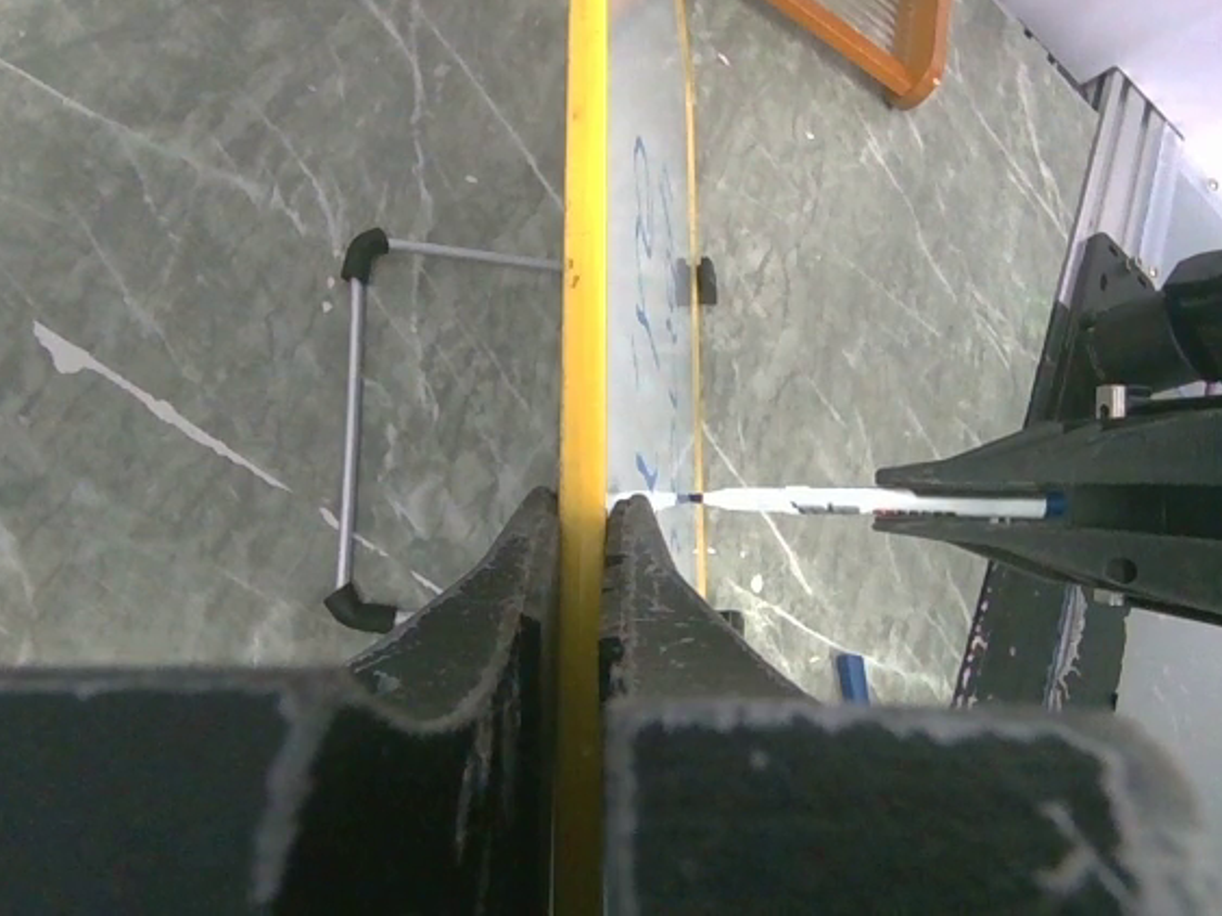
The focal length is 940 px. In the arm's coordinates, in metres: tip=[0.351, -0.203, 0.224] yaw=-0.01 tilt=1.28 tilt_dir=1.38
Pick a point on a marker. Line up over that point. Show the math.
Marker: at (784, 502)
Spot straight below the gripper: (306, 629)
Error right in the image ≈ 0.143 m
Error up in the image ≈ 0.045 m
Image right, in the arm's axes = (cos(yaw), sin(yaw)) = (cos(-0.01), sin(-0.01)) = (1.000, -0.010)
Image up, in the arm's axes = (-sin(yaw), cos(yaw)) = (0.010, 1.000)
Move = error right · image right + error up · image up = 0.143 · (1.000, -0.010) + 0.045 · (0.010, 1.000) = (0.143, 0.044) m
Goal = tip + move = (0.351, -0.203) + (0.143, 0.044) = (0.494, -0.159) m
Length of the move = √(0.143² + 0.044²) = 0.150 m
Lined up already (within 0.02 m)? 0.150 ≥ 0.02, so no
